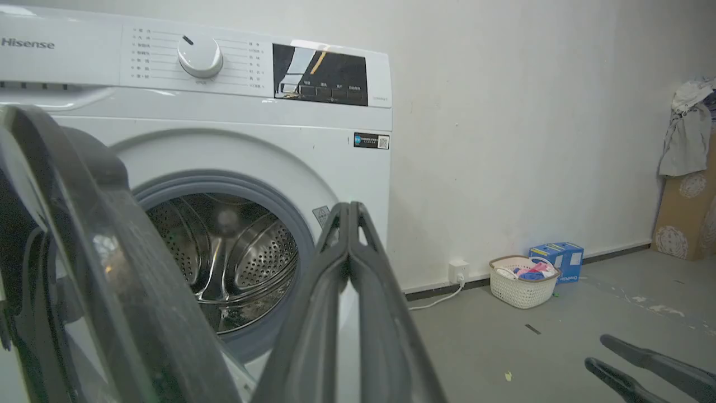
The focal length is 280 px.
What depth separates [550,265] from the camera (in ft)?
4.23

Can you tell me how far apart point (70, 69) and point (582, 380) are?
138.4 cm

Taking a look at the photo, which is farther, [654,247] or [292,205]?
[654,247]

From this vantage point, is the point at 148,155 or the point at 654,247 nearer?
the point at 148,155

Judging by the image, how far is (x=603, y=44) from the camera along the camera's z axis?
52.49 inches

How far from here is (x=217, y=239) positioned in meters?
0.75

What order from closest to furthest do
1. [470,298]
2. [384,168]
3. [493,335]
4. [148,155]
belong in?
[148,155], [384,168], [493,335], [470,298]

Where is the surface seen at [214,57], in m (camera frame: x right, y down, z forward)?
(-0.187, -0.185, 0.358)

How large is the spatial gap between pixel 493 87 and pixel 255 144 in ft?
3.72

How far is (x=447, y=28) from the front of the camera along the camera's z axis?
1.04m

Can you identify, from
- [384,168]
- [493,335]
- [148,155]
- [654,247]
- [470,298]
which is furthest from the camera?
[654,247]

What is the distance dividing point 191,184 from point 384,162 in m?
0.30

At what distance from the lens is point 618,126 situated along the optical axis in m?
1.49

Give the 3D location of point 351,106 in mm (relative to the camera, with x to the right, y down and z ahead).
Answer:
(-6, -144, 438)

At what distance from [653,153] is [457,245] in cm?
160.9

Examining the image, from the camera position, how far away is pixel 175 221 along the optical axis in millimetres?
700

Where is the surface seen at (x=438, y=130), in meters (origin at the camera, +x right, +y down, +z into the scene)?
(0.344, -0.268, 1.113)

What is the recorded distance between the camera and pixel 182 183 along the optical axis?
386 mm

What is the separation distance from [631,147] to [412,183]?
153.2 cm

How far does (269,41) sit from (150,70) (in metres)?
0.16

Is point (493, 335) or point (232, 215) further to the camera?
point (493, 335)

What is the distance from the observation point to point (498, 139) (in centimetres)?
122.2

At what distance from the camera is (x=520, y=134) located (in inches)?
49.52
